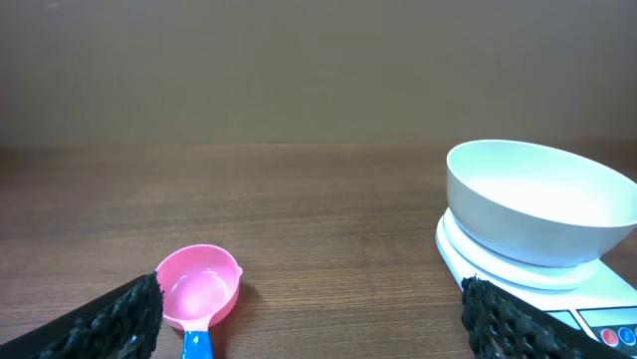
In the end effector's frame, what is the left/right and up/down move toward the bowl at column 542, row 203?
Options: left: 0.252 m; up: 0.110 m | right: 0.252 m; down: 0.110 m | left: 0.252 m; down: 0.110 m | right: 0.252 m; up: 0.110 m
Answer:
right: 0.252 m; down: 0.110 m
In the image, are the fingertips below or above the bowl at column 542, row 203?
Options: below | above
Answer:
below
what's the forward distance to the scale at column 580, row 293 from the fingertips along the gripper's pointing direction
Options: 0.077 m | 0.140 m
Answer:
0.140 m
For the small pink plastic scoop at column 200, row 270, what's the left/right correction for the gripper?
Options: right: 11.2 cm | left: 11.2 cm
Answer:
left: 11.2 cm
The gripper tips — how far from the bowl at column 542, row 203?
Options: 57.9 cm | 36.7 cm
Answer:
36.7 cm
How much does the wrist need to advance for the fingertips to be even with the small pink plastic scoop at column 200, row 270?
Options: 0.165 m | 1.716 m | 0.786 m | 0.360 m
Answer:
0.165 m
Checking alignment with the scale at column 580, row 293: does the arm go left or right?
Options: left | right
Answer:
right
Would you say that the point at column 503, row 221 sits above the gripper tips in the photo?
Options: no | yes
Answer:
yes
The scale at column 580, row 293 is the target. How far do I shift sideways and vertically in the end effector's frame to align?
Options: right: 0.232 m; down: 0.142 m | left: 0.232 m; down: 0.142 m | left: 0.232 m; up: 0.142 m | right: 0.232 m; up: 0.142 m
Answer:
right: 0.232 m; down: 0.142 m
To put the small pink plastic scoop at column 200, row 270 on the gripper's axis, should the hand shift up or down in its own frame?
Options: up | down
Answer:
down
